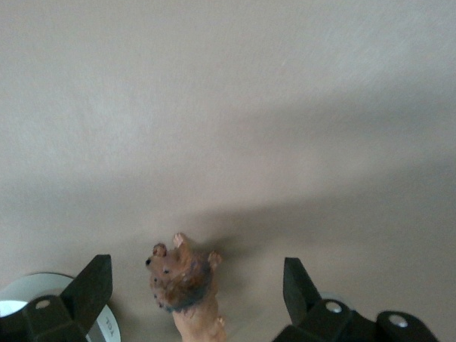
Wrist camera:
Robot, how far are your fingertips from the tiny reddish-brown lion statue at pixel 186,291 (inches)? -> 0.4 in in a straight line.
